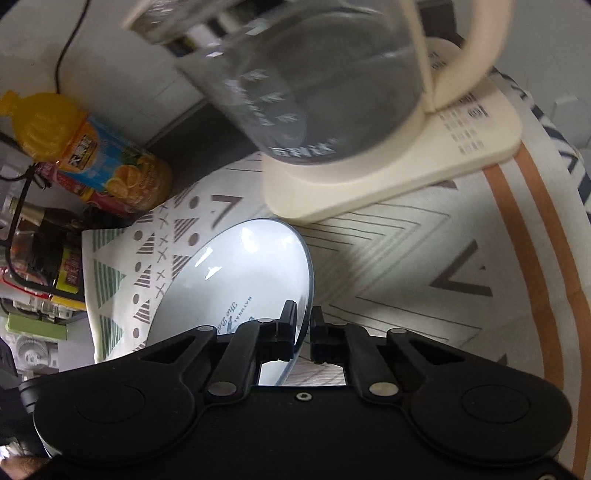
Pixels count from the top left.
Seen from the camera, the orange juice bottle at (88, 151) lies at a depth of 22.6 cm.
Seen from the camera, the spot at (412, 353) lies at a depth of 7.2 cm.
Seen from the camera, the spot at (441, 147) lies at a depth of 16.5 cm.
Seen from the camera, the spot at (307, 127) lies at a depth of 13.5 cm.
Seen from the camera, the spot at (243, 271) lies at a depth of 19.0 cm.
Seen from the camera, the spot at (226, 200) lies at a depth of 26.8 cm.
